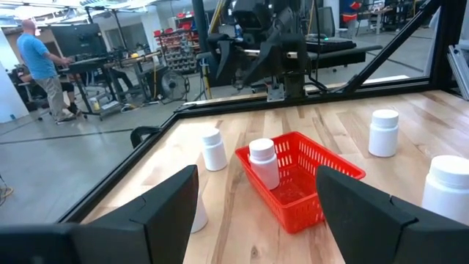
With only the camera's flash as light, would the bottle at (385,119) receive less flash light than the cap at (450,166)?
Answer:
yes
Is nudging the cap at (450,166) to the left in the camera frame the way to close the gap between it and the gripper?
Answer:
yes
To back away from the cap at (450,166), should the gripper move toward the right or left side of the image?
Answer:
left
